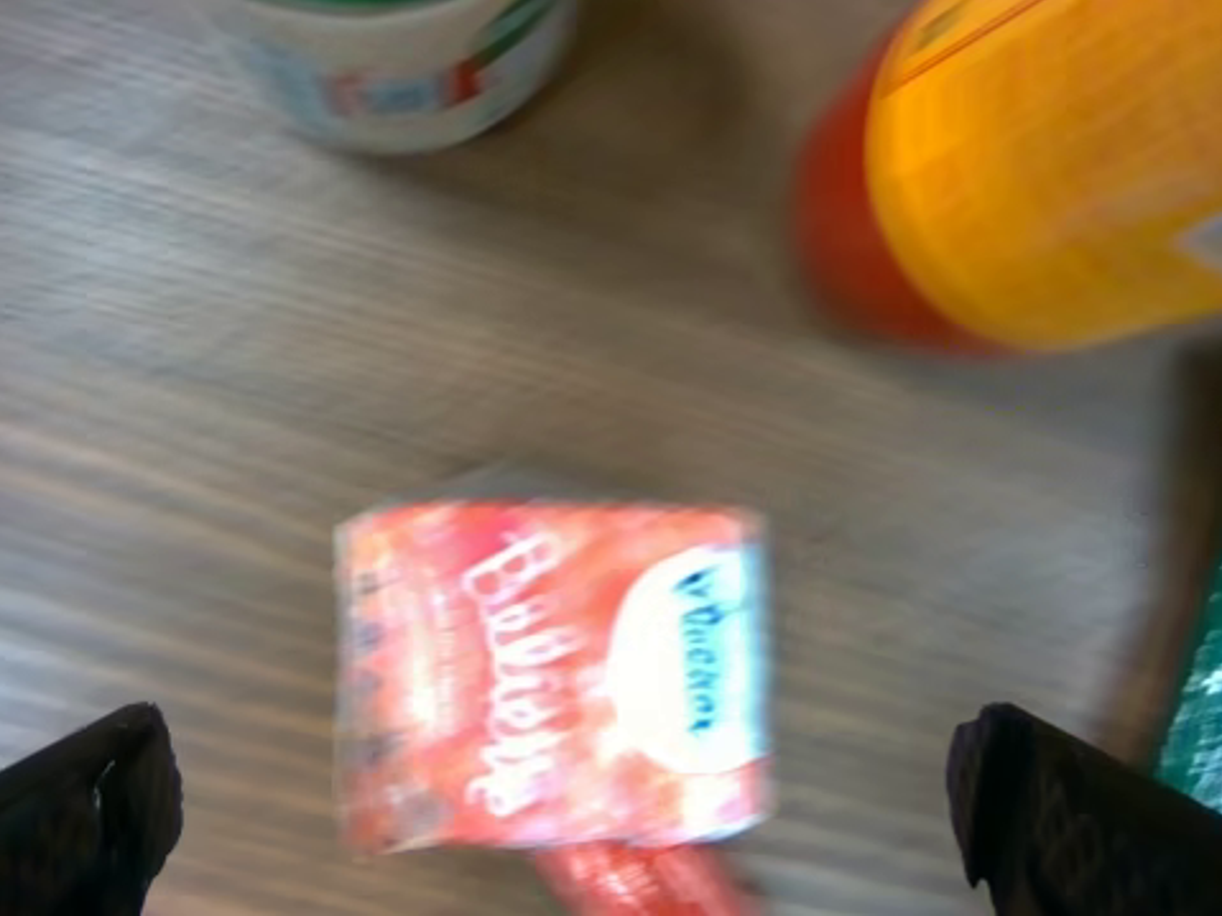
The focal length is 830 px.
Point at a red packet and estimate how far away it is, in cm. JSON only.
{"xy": [557, 618], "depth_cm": 13.6}
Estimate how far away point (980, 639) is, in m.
0.179
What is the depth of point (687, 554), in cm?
14.3
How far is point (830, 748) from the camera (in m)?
0.176
